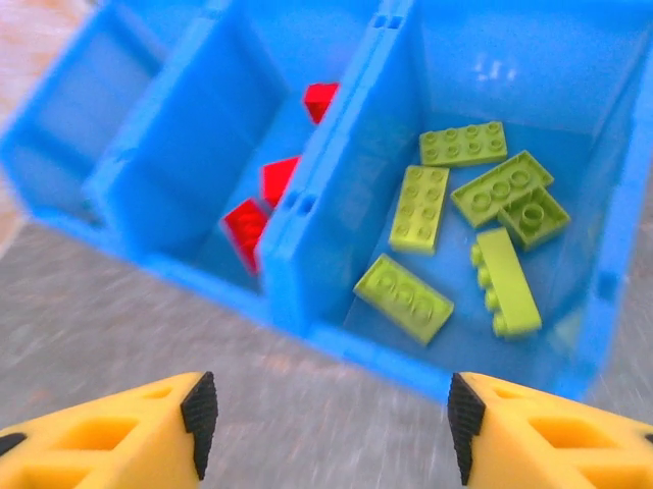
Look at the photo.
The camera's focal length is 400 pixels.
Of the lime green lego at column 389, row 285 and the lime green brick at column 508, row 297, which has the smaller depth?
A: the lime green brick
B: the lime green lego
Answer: A
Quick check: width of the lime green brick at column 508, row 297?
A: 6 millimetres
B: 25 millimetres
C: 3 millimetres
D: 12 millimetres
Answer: B
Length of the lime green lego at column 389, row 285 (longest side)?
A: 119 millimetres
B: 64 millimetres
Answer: B
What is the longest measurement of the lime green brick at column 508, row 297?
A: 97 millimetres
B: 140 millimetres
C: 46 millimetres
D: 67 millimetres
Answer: D
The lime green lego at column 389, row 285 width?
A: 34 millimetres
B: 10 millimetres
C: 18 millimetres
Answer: A
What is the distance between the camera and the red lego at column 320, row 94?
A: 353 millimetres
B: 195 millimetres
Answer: A
